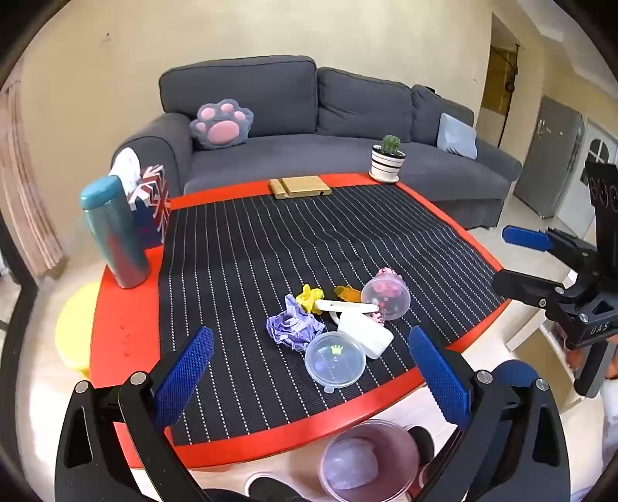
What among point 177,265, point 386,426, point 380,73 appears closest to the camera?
point 177,265

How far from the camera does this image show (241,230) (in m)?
0.395

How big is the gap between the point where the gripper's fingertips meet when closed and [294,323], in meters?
0.105

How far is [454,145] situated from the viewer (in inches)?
50.03

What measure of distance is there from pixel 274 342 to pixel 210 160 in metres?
0.762

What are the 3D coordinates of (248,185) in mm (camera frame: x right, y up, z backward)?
(-151, 182, -532)

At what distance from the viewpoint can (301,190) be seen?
0.495 m

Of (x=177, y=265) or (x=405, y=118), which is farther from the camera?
(x=405, y=118)

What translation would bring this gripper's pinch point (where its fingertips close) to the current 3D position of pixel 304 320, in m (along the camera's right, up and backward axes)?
(-0.007, -0.024, -0.102)

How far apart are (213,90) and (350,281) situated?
40.96 inches

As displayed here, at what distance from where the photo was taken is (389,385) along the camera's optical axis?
21.9 cm

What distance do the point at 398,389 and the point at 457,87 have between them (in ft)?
7.991

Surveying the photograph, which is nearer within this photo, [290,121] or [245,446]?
[245,446]

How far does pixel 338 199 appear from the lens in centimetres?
51.1

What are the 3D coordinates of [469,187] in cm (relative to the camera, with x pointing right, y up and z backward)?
(88.0, 41.3, -106.6)

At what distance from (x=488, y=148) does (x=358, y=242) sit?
5.860 feet

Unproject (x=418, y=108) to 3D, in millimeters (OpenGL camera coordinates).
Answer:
(684, 983, -1180)

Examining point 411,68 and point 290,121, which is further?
point 411,68

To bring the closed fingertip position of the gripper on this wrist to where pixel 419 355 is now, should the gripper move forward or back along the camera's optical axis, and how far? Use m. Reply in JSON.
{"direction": "back", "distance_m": 0.035}

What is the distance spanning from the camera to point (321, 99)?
1053 millimetres

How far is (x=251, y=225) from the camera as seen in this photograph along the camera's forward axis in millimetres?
409

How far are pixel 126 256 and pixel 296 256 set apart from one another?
0.821 feet

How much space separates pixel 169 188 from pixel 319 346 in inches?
24.58

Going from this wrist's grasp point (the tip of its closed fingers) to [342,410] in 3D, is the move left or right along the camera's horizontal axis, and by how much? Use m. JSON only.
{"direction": "right", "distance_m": 0.030}

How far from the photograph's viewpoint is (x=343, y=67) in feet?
3.529

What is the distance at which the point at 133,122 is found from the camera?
0.737 meters

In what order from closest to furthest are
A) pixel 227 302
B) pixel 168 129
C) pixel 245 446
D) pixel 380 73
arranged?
pixel 245 446 < pixel 227 302 < pixel 168 129 < pixel 380 73
